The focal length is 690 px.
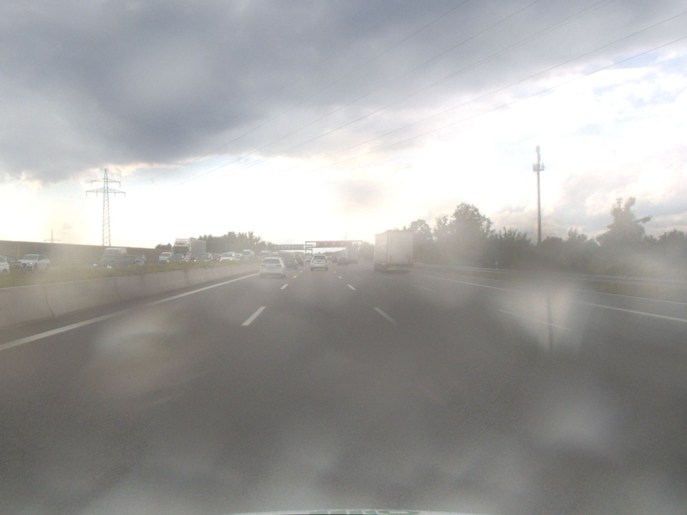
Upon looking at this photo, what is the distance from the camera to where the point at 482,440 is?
597cm

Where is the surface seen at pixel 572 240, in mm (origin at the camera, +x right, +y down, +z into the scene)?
(18293, -1307, 55807)

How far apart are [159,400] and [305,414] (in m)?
1.70

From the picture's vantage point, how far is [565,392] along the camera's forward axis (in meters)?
8.17

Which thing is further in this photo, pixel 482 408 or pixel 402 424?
pixel 482 408

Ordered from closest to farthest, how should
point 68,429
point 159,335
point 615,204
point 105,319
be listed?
point 68,429 → point 159,335 → point 105,319 → point 615,204

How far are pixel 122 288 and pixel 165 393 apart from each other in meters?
16.3

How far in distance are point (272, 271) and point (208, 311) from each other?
27496 millimetres

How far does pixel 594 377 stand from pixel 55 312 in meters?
13.0

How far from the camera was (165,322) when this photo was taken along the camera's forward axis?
1635 centimetres

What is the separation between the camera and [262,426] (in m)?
6.44

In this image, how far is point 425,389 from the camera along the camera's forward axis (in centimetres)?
822

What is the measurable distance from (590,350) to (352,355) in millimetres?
4167

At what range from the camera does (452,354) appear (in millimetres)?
11401

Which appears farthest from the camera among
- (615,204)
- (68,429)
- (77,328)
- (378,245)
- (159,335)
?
(378,245)

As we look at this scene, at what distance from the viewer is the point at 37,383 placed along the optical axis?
27.5ft

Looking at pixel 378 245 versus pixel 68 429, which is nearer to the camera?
pixel 68 429

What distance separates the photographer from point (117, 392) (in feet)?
25.6

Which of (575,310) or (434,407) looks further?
(575,310)

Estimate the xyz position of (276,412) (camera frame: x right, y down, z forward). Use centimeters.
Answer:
(-67, 148, 694)

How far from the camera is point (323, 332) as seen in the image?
14134 mm

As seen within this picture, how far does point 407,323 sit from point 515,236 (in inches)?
2421

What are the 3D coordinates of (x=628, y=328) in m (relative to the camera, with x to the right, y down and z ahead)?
(6.42, 1.52, 15.80)
